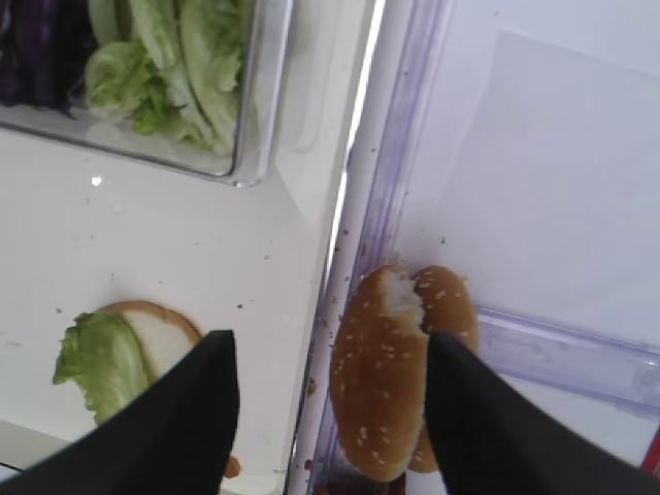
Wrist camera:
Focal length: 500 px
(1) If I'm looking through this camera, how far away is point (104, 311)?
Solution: 287 millimeters
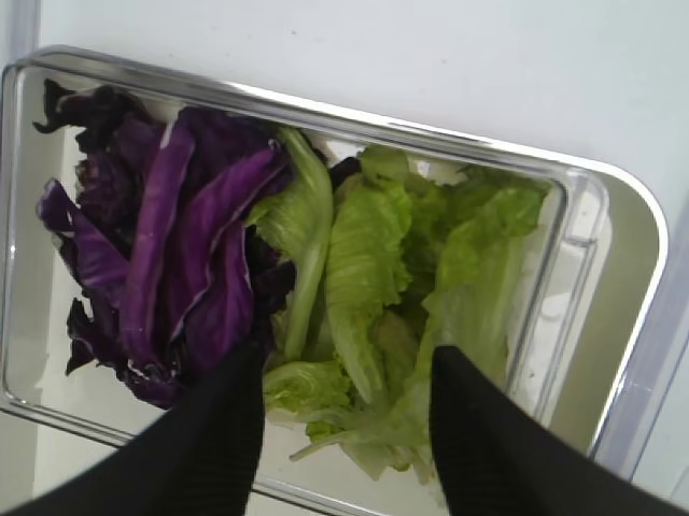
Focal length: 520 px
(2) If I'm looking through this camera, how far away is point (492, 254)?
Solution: 160 millimeters
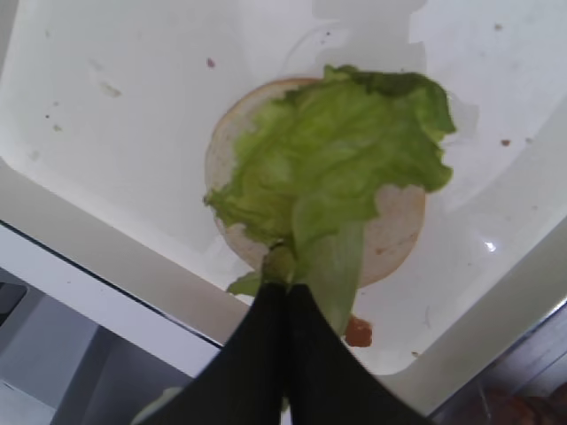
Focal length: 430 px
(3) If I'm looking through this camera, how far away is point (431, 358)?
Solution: 207 millimeters
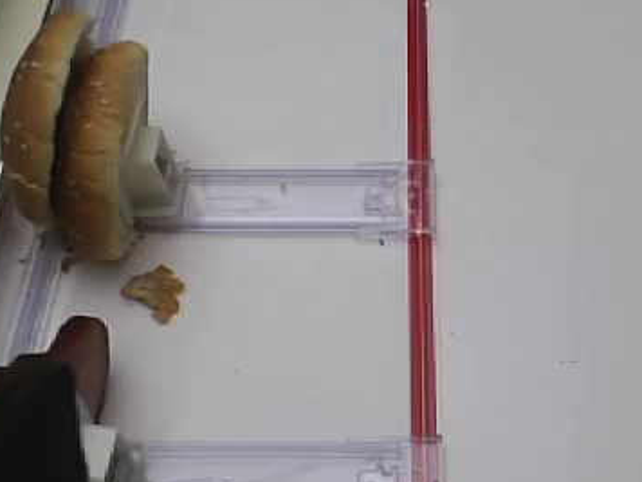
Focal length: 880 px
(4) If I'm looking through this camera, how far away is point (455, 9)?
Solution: 464 millimeters
